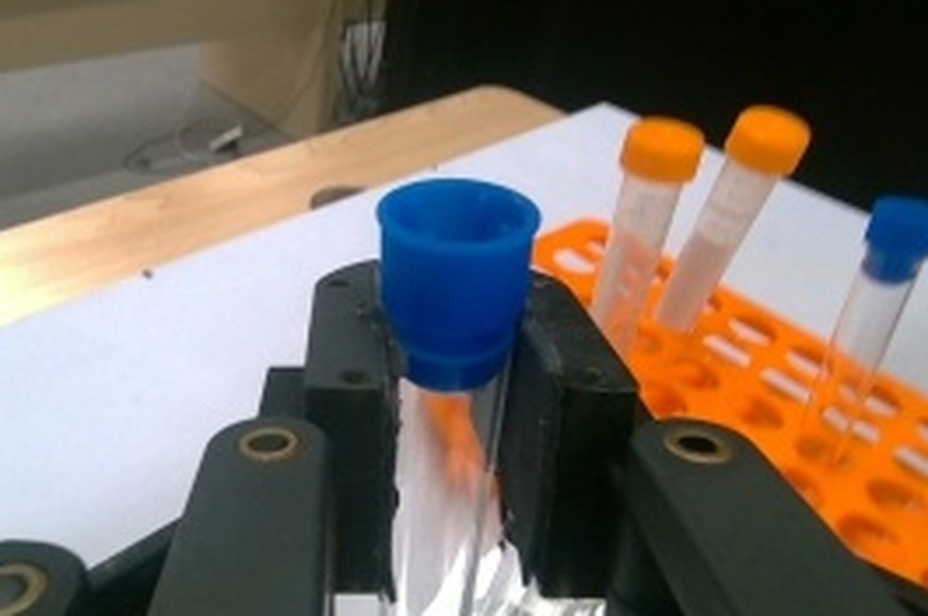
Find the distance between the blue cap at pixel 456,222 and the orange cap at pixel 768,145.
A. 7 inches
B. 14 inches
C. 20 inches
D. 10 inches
A.
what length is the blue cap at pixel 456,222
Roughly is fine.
1 inch.
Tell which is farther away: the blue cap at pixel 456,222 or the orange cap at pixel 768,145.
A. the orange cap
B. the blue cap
A.
